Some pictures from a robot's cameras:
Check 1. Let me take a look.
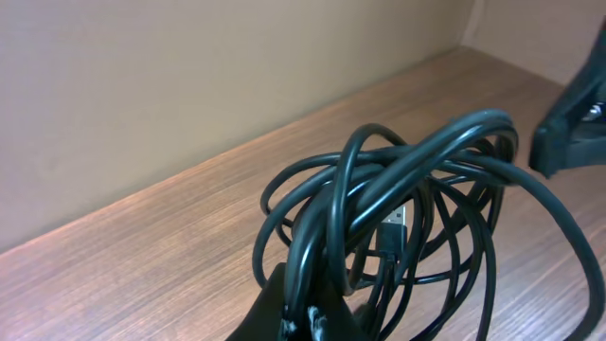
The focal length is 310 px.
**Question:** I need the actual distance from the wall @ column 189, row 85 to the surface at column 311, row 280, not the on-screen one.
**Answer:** approximately 20.9 inches

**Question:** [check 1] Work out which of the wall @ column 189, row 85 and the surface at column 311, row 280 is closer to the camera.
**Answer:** the surface at column 311, row 280

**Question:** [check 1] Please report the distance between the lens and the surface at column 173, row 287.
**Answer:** approximately 17.9 inches

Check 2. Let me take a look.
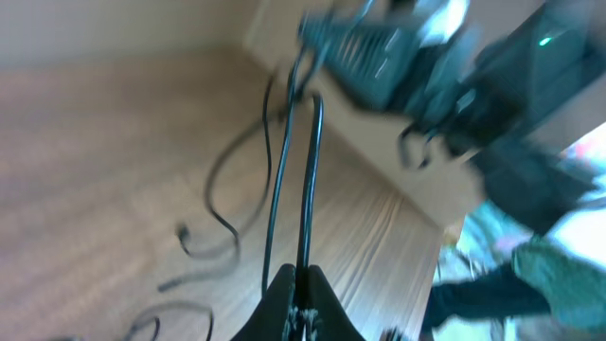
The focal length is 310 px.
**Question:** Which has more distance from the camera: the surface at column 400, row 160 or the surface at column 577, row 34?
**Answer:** the surface at column 400, row 160

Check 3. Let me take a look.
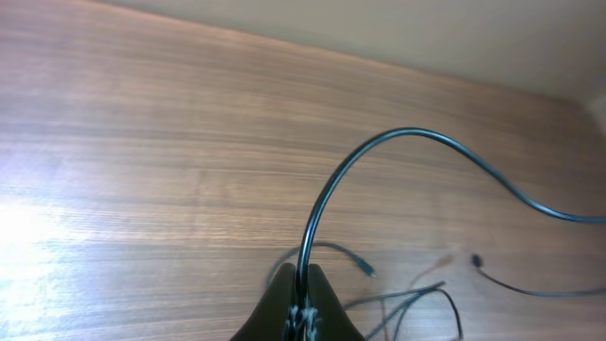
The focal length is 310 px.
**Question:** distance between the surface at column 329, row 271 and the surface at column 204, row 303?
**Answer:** approximately 6.3 inches

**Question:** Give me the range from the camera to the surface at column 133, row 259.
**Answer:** approximately 13.6 inches

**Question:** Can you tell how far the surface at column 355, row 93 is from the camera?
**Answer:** approximately 22.3 inches

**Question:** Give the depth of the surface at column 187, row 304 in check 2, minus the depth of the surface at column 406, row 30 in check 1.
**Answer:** -13.1 inches

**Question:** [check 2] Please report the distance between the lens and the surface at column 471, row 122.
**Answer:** approximately 10.0 inches

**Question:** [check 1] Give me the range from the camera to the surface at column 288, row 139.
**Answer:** approximately 25.6 inches

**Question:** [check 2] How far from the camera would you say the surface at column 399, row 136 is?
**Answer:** approximately 31.3 inches

